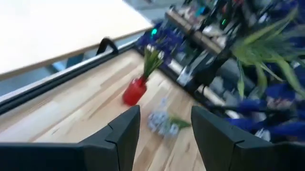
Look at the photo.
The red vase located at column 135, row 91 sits 41.0 centimeters from the gripper's fingertips.
